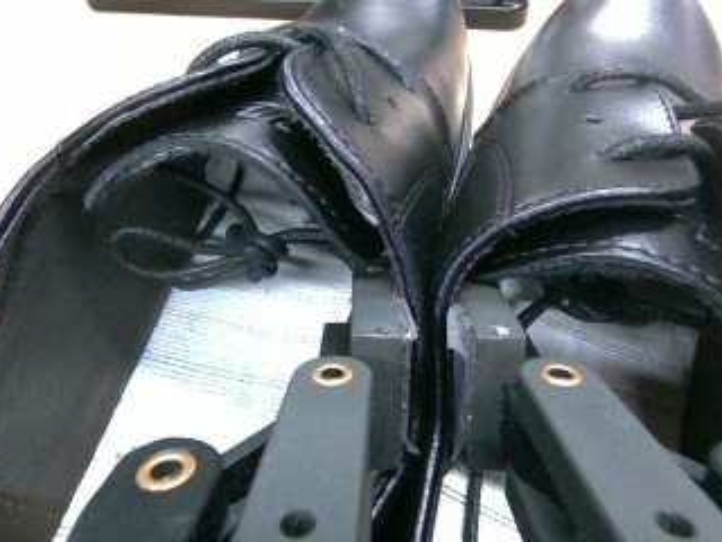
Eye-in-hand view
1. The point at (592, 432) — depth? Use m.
0.059 m
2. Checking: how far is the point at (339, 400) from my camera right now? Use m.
0.066 m
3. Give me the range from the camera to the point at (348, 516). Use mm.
49 mm
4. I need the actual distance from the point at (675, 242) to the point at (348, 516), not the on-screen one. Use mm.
68 mm
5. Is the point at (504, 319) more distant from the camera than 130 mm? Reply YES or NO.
NO
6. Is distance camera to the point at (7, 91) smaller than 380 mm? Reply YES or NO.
YES
